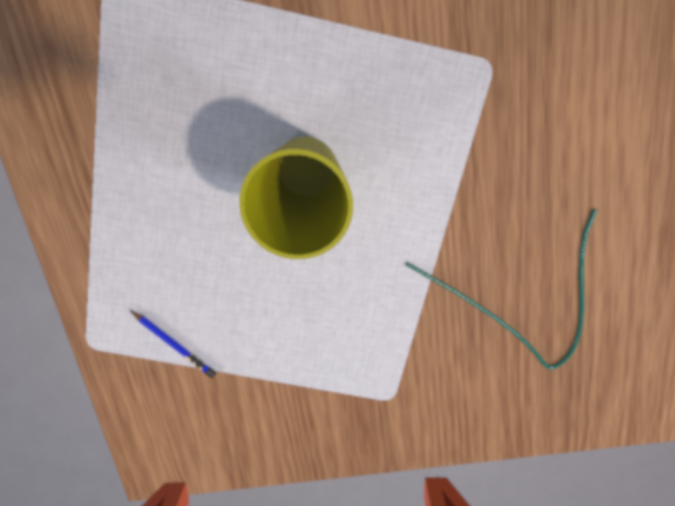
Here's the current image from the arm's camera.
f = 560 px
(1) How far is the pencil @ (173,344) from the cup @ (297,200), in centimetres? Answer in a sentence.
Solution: The actual distance between the pencil @ (173,344) and the cup @ (297,200) is close to 16.7 cm.
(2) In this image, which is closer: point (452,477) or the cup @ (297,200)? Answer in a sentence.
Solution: For point (452,477) versus the cup @ (297,200), closer to the camera is the cup @ (297,200).
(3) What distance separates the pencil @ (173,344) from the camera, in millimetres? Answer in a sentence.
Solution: The camera sees the pencil @ (173,344) at a depth of 472 mm.
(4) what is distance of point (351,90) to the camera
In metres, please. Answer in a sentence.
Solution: The range from the camera to point (351,90) is 0.403 m.
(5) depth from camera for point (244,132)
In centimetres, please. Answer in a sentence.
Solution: Point (244,132) is at a depth of 41.5 cm.
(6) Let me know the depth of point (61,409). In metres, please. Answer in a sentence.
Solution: The distance from the camera to point (61,409) is 1.575 m.
